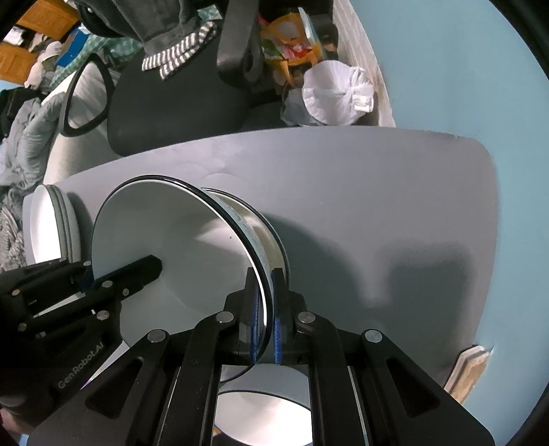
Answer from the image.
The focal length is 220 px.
**Question:** Locate a bowl and estimate the distance from the camera (inches). It may not be in the frame, in which case answer 'None'.
**Answer:** (179,246), 5.1 inches

**Question:** What's the distance between the spot at pixel (162,134) and the spot at pixel (358,96)? I need it in inches. Digits only.
**Answer:** 18.3

